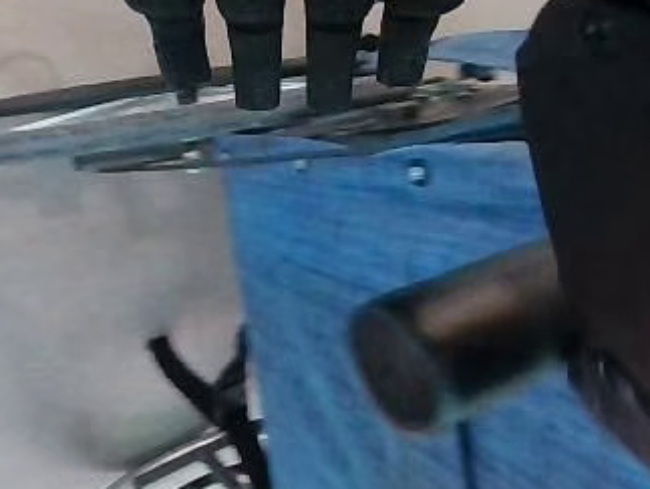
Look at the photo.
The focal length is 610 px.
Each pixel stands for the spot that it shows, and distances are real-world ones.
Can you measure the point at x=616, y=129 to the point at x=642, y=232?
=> About 1.3cm, straight-line.
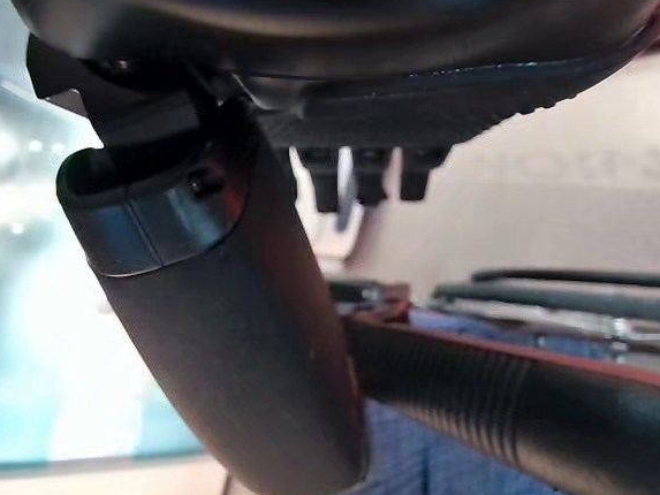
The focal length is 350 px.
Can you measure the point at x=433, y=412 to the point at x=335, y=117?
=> About 9.3cm, straight-line.
